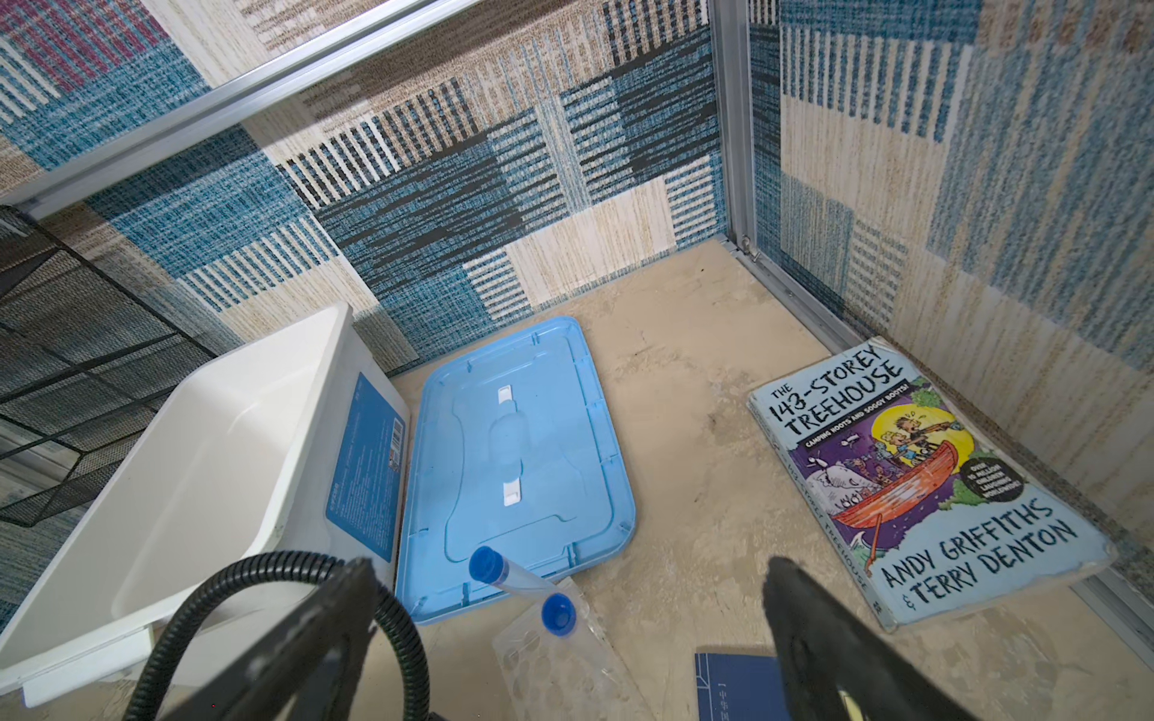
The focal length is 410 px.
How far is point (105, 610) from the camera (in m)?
0.349
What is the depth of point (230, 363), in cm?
50.7
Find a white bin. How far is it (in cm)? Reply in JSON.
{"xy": [218, 491], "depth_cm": 47.5}
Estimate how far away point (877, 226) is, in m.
0.391
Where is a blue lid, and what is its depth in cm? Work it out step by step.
Location: (518, 484)
Endpoints: (406, 499), (613, 430)
Size in the image = √((613 - 406)² + (499 - 430)²) = 218 px
Physical size ≈ 25.1 cm
Depth = focal length × physical size / size in the image = 410 × 25.1 / 218 = 47.2 cm
